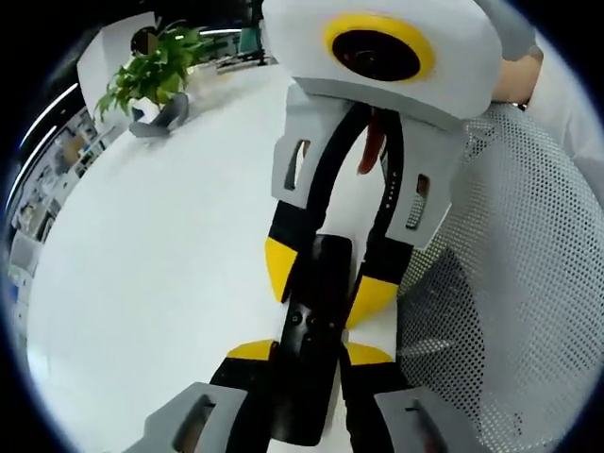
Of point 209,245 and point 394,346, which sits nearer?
point 394,346

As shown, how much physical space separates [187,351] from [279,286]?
9.8 cm

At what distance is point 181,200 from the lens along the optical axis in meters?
0.200

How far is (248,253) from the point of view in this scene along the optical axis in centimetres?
16.1

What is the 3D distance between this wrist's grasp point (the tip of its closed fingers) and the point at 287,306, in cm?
2.1

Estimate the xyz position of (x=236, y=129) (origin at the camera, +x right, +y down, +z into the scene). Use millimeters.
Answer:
(-134, -197, 290)

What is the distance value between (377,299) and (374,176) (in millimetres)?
160

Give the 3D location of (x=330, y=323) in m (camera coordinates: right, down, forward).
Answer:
(0.011, 0.048, 0.112)

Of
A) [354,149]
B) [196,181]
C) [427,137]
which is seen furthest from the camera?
[354,149]

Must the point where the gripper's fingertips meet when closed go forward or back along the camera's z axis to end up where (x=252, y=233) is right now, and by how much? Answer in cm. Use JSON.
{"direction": "forward", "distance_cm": 4.7}

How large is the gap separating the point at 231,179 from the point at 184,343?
18.0 centimetres

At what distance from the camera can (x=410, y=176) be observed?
2.83 inches

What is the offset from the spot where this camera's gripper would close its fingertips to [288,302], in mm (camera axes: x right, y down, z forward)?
(-15, -7, 14)

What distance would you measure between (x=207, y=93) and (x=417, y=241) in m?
0.569

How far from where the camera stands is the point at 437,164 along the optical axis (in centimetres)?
6.6

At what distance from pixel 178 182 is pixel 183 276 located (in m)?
0.149

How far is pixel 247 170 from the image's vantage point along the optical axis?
0.726 ft

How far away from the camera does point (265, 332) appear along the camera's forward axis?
0.418ft

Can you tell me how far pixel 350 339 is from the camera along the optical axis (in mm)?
124

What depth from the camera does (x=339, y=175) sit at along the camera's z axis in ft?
0.700

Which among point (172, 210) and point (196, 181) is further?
point (196, 181)

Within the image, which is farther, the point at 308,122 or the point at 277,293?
the point at 277,293

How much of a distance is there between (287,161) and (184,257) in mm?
140

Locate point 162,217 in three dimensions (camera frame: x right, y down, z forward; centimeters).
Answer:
(-17.9, -3.0, 18.7)

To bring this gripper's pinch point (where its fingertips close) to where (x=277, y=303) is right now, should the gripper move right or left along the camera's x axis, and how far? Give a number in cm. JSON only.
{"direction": "left", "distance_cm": 2.3}

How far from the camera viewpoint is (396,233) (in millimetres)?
82

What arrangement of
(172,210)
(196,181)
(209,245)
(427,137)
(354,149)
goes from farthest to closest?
(354,149), (196,181), (172,210), (209,245), (427,137)
